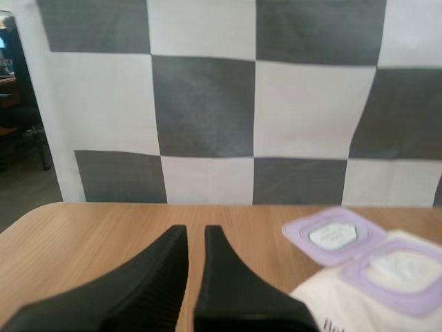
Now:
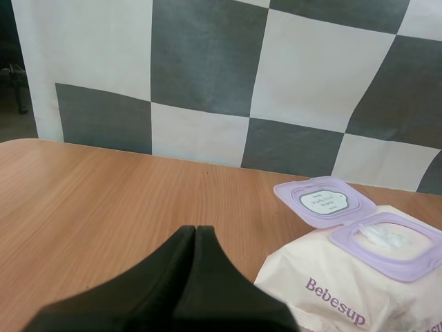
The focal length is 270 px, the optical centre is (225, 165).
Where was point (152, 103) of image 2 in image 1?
[161, 157]
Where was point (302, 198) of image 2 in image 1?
[311, 234]
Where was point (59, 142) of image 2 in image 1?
[82, 202]
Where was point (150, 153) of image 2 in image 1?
[165, 202]
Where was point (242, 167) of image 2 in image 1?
[254, 204]
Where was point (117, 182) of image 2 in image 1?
[137, 235]
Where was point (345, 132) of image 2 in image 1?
[348, 158]
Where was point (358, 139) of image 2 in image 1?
[362, 163]
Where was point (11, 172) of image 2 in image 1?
[42, 238]
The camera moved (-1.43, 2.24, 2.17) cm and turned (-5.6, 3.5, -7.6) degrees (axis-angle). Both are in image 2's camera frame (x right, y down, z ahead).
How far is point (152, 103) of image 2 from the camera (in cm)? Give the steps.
In image 1: (161, 157)
Lens distortion: small
Corrected for the turn = (161, 157) rotated by (5.6, -3.5, 7.6) degrees = (146, 120)
Shift in y = 120 − 103 = 17 px
Pixels from centre = 120 − 165 = -45 px
Depth = (focal length × move down − pixels from centre × move ahead) / shift = (270 × 2.24 − (-45) × 2.17) / 17 = (604.8 − (-97.65)) / 17 = 702.45 / 17 = 41.3 cm
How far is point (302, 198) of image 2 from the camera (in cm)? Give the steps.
In image 1: (311, 234)
Lens distortion: small
Corrected for the turn = (311, 234) rotated by (5.6, -3.5, 7.6) degrees = (284, 215)
Shift in x = 284 − 302 = -18 px
Pixels from centre = 284 − 225 = 59 px
Depth = (focal length × move right − pixels from centre × move ahead) / shift = (270 × (-1.43) − 59 × 2.17) / (-18) = (-386.1 − 128.03) / (-18) = -514.13 / (-18) = 28.6 cm
